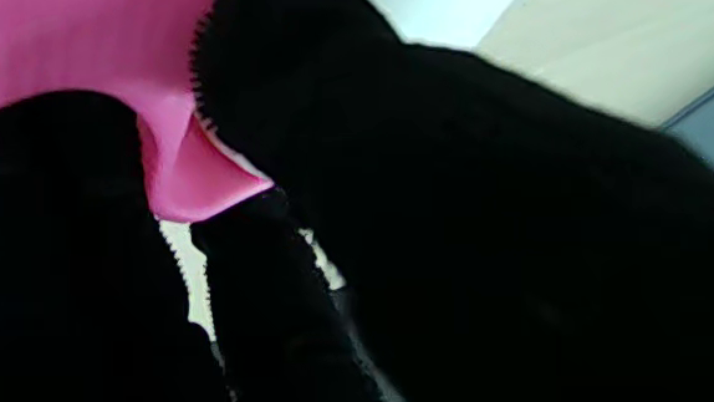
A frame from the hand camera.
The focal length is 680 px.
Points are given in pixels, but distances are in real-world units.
Based on this photo, what's the distance between the spot at pixel (x=601, y=31) and the spot at pixel (x=693, y=31)? Roughly is fine.
Close to 8cm.
Is it the case that the spot at pixel (x=516, y=45) lies farther from the camera than the spot at pixel (x=684, y=111)?
nope
Find the depth of the spot at pixel (x=693, y=31). Roughly is fine.
The camera is 31cm from the spot at pixel (x=693, y=31).
Compute the depth of the spot at pixel (x=591, y=47) in camera coordinates. Roughly is fine.
Roughly 26cm.
need distance the spot at pixel (x=684, y=111) to the spot at pixel (x=159, y=126)
Roughly is fine.
Looks like 40cm.
Is the spot at pixel (x=601, y=31) farther from the camera than the spot at pixel (x=159, y=126), or is it the other way around?
The spot at pixel (x=601, y=31) is further away.
Quick one: depth of the spot at pixel (x=125, y=82)? Roughly is fine.
9cm.
